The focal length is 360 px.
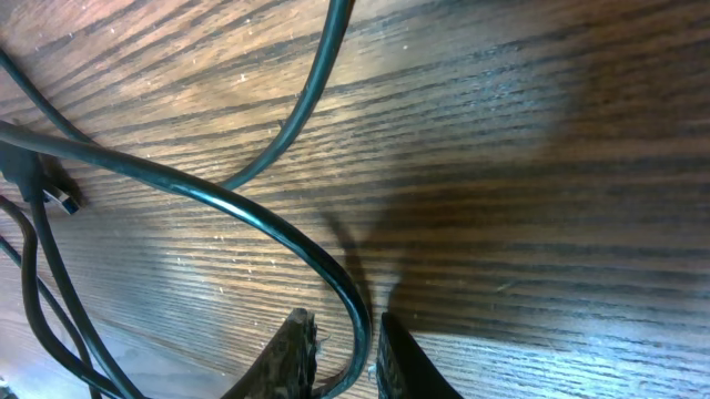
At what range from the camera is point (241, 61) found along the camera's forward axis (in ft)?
0.276

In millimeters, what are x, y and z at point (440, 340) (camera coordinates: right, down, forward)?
(23, 37, 93)

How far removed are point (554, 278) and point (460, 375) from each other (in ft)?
0.134

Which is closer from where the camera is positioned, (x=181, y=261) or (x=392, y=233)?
(x=392, y=233)

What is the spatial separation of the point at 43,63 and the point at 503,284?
0.529 ft

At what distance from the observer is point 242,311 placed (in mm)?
135

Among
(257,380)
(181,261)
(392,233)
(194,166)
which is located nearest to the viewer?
(257,380)

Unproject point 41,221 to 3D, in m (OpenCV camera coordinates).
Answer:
(-0.135, 0.010, 0.154)

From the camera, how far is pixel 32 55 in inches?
4.93

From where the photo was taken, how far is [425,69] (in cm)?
6.5

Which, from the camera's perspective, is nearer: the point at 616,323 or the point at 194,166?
the point at 616,323

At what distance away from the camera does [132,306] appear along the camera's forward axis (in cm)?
18.6

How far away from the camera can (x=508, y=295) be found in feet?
0.256

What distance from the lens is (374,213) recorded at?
0.085m

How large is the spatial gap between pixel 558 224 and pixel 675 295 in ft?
0.073

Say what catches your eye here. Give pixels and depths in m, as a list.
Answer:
- plug [61,200]: 0.154 m

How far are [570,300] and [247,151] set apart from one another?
0.083m

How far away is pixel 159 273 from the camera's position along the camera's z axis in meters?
0.154
